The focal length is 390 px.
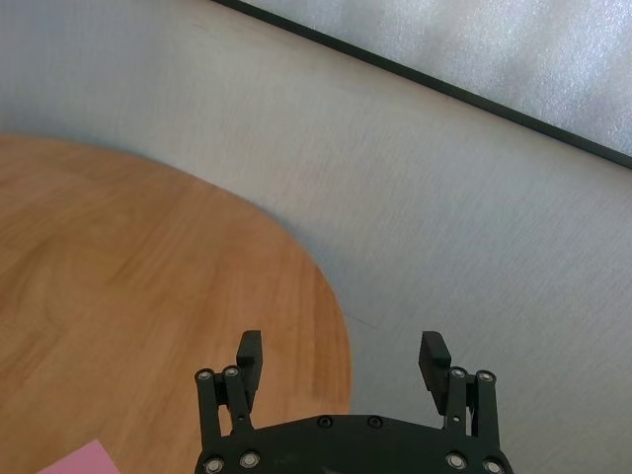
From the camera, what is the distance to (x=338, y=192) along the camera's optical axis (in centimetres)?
55.0

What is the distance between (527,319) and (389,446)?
0.534 meters

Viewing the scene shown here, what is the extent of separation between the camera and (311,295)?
1.434 ft

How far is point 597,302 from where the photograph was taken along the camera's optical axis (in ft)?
1.688

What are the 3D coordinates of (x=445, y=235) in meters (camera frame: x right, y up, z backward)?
(0.178, 0.005, -0.534)

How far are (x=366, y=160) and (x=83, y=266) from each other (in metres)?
0.352

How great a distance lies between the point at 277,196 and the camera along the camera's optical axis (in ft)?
1.896

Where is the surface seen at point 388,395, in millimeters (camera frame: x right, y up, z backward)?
(126, -271, -673)

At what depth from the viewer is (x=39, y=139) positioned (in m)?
0.535

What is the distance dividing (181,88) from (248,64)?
0.358 feet

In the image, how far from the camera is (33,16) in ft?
1.840

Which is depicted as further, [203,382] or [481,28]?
[481,28]

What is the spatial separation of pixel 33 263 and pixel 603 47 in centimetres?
58.6

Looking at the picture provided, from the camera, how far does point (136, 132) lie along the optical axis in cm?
59.7

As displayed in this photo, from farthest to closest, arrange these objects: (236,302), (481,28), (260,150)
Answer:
(260,150), (481,28), (236,302)

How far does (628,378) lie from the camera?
546 mm

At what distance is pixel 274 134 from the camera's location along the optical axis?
542 mm

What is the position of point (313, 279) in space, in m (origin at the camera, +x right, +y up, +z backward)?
(-0.003, -0.048, -0.465)

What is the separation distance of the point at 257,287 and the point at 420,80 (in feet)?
0.975

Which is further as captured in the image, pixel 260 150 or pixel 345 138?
pixel 260 150

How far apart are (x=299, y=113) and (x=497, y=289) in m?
0.367

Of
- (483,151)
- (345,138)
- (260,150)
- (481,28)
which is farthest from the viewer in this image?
(260,150)
